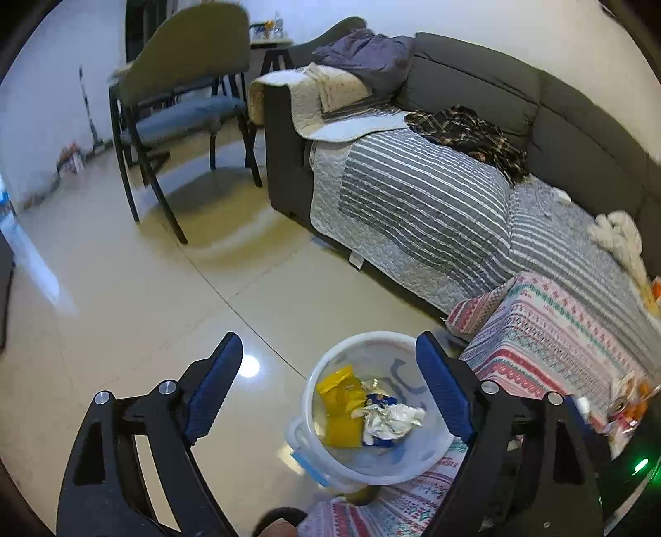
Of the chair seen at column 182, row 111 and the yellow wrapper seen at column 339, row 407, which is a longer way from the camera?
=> It would be the chair.
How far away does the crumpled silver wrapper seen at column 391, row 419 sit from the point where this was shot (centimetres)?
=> Roughly 31.8 cm from the viewpoint.
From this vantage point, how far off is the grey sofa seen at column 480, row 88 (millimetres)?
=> Roughly 631 mm from the viewpoint.
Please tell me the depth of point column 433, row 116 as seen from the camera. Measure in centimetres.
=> The depth is 67.9 cm.
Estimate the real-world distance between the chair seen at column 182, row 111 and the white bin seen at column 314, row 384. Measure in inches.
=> Estimated: 37.7 in.
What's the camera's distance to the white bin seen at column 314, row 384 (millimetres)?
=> Looks like 257 mm.
